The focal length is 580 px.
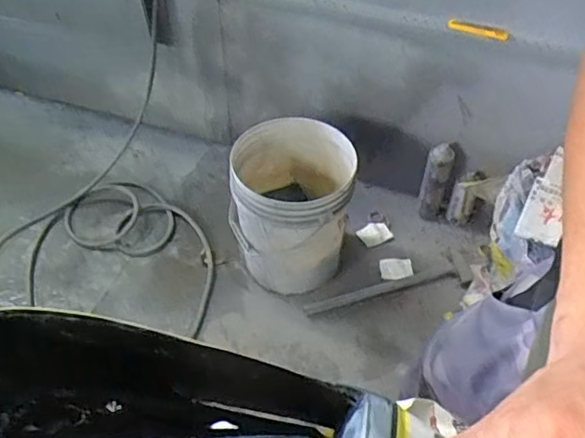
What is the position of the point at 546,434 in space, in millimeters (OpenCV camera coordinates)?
(85, 72, 198)

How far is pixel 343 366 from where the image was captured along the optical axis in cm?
137.6

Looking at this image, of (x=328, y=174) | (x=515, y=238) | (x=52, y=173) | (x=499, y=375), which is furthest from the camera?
(x=52, y=173)

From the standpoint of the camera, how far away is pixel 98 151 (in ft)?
5.562

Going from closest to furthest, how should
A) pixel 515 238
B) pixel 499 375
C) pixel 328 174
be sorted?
pixel 499 375, pixel 515 238, pixel 328 174

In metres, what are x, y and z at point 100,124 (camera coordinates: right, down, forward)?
(-0.580, -0.285, 1.740)

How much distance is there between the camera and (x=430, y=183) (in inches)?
63.08

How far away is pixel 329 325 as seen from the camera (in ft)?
4.695

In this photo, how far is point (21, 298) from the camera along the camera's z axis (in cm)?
141.8

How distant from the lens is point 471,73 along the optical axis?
1.423m

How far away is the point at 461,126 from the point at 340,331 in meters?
0.615

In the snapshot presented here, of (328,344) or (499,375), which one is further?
(328,344)

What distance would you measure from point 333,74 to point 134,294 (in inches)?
30.00

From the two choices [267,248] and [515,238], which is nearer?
[515,238]

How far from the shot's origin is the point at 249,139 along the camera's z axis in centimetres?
138.8

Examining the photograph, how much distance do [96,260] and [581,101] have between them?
132.8cm

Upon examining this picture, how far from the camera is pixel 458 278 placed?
1.538 m

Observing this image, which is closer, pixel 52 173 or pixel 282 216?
pixel 282 216

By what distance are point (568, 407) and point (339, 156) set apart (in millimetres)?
1272

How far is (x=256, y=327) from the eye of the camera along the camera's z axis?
1398 millimetres

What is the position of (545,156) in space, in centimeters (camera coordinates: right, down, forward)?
(57.5, -14.2, 132.2)

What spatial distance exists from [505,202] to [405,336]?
0.403m

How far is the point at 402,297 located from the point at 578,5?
0.802 metres
